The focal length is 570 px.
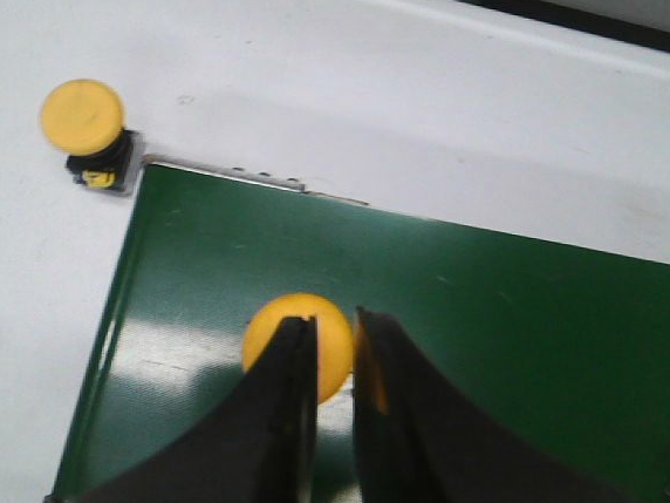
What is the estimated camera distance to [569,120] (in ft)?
1.278

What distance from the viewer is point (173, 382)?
0.256 m

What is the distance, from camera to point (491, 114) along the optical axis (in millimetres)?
383

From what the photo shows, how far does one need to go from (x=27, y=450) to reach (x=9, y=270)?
0.318 ft

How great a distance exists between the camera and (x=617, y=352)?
11.20 inches

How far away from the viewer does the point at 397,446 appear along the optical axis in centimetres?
8.2

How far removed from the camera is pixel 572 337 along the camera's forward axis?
0.283 m

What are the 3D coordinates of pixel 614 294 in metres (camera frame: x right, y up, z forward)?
(0.139, -0.021, 0.290)

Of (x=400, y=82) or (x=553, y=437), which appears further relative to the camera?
(x=400, y=82)

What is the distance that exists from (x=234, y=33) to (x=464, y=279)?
0.219m

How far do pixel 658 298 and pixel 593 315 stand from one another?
0.122 feet

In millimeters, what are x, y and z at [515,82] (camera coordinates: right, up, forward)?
(124, 116, 390)

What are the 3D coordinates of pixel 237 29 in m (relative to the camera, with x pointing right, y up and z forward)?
(-0.064, 0.144, 0.369)

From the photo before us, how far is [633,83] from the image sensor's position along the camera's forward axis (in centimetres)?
40.2

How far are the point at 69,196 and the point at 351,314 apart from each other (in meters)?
0.185

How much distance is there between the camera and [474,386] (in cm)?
27.3

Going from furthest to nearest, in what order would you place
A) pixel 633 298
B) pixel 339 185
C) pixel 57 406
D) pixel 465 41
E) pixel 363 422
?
pixel 465 41, pixel 339 185, pixel 57 406, pixel 633 298, pixel 363 422

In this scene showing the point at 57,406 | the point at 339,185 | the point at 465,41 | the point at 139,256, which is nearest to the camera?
the point at 139,256

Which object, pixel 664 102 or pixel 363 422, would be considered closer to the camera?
pixel 363 422

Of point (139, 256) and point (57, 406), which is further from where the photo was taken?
point (57, 406)

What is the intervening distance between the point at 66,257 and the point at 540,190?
0.294 m

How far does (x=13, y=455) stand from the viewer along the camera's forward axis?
1.006ft

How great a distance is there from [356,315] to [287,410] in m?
0.047
